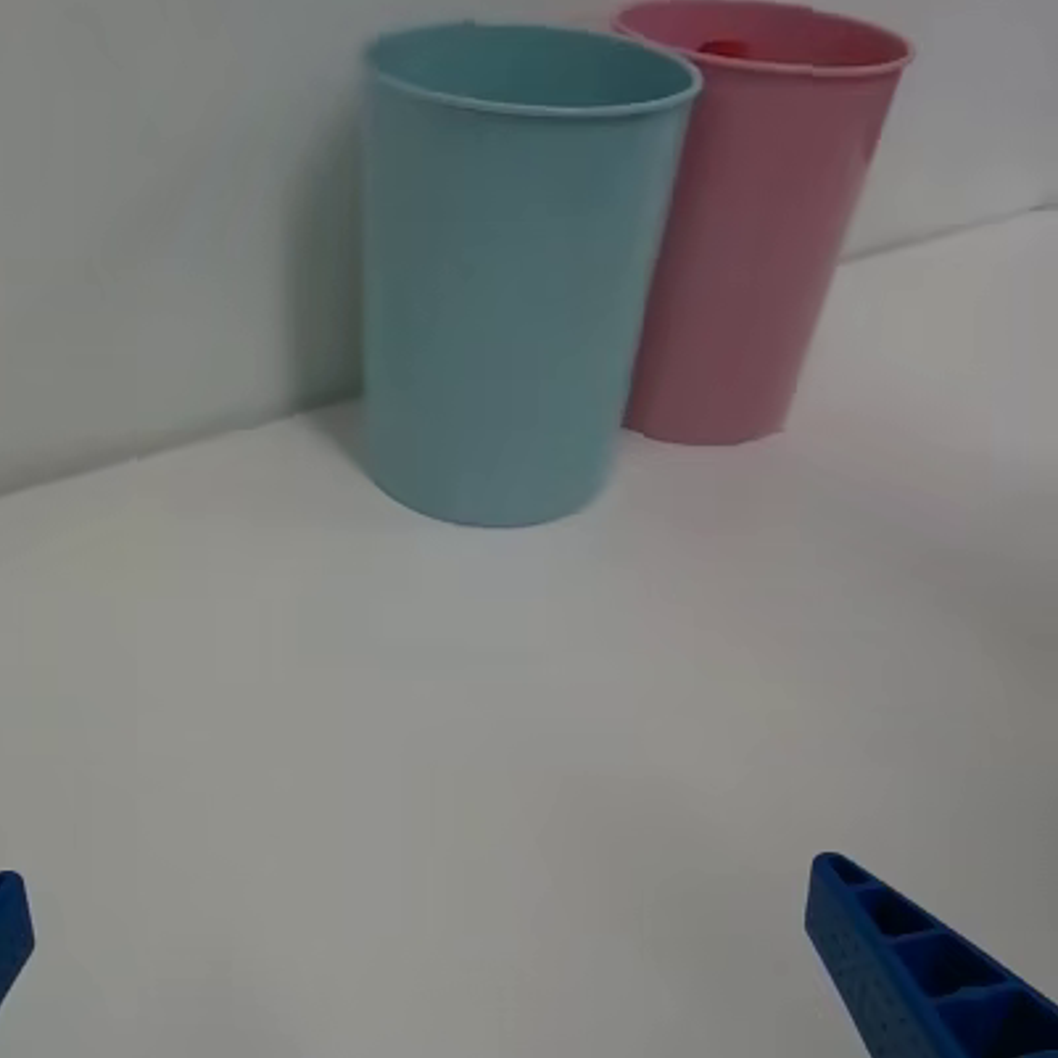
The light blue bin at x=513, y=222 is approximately 14.1 cm in width.
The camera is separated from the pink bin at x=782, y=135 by 51.7 cm.
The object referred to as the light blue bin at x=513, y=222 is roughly 25.9 cm long.
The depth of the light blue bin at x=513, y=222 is 45.5 cm.
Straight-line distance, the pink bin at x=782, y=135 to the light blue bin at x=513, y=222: 16.8 cm.
